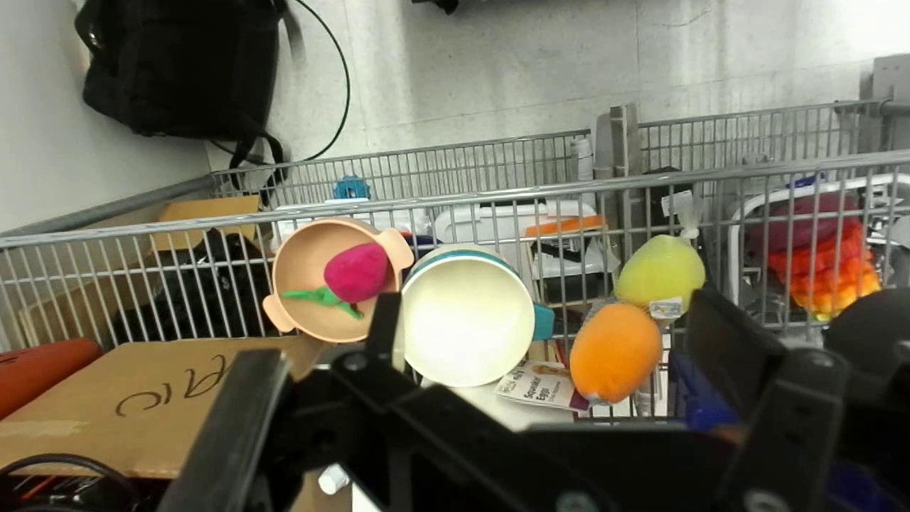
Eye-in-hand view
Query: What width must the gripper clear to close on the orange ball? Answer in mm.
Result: 81mm
